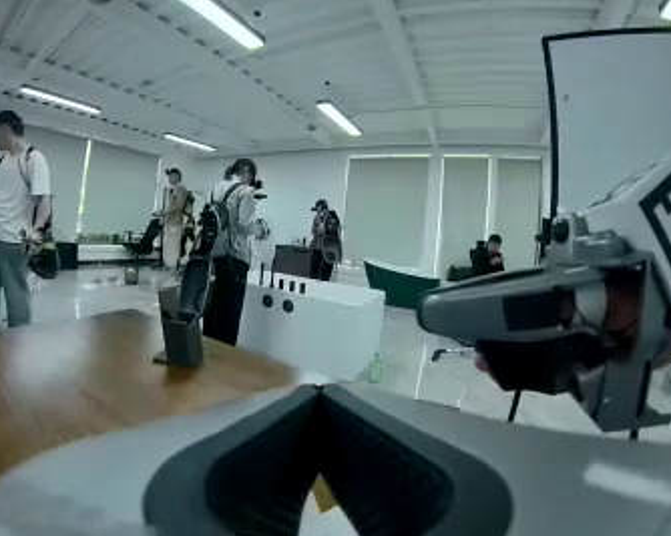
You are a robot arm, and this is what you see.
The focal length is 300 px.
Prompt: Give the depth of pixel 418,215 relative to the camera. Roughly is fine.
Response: I'd estimate 172 inches.

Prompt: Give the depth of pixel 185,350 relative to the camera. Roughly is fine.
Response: I'd estimate 23 inches.

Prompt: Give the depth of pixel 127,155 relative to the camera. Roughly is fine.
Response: I'd estimate 172 inches.

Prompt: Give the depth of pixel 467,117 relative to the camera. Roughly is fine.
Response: I'd estimate 145 inches.

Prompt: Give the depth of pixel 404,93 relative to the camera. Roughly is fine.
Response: I'd estimate 130 inches.

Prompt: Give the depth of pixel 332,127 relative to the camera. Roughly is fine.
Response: I'd estimate 169 inches.

